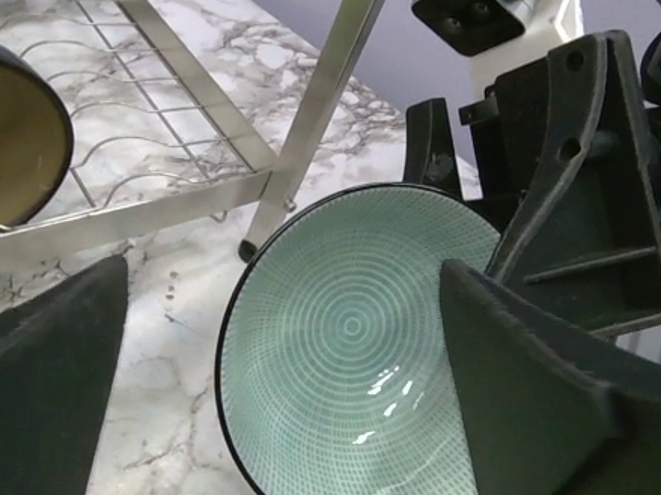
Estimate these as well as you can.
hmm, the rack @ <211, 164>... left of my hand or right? Easy: left.
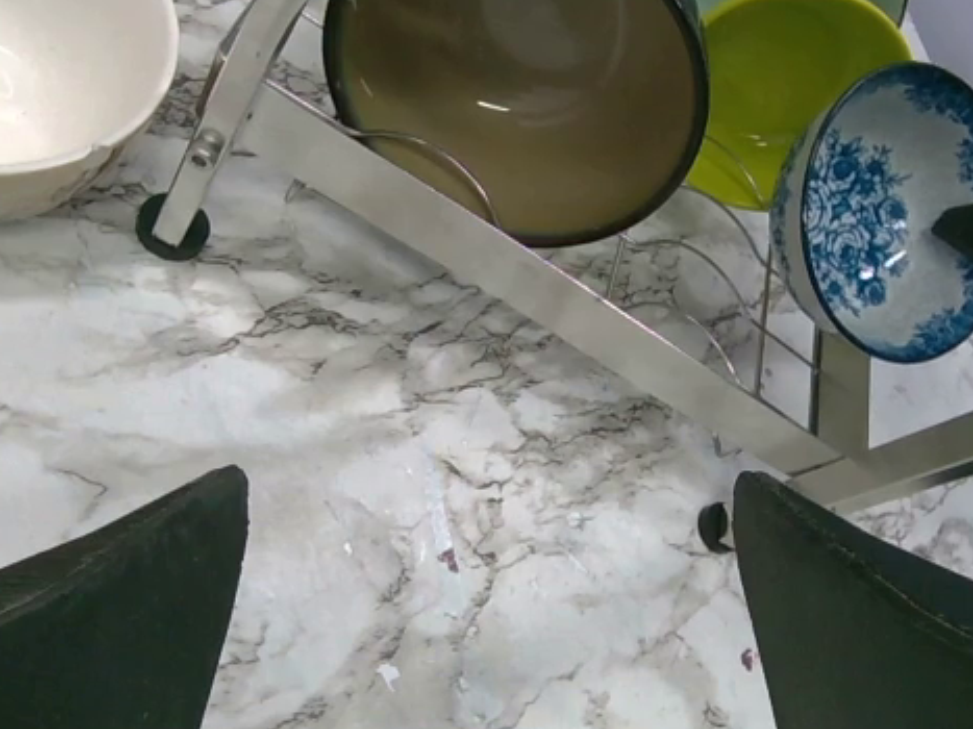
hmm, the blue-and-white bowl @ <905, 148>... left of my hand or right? Easy: right.
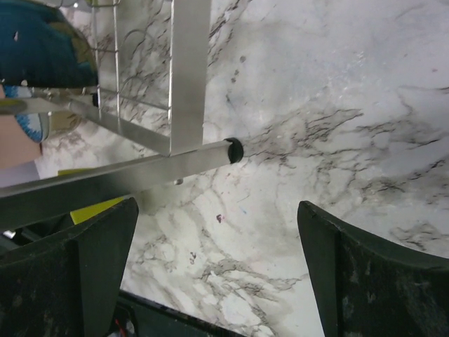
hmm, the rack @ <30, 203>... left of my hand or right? Easy: left.
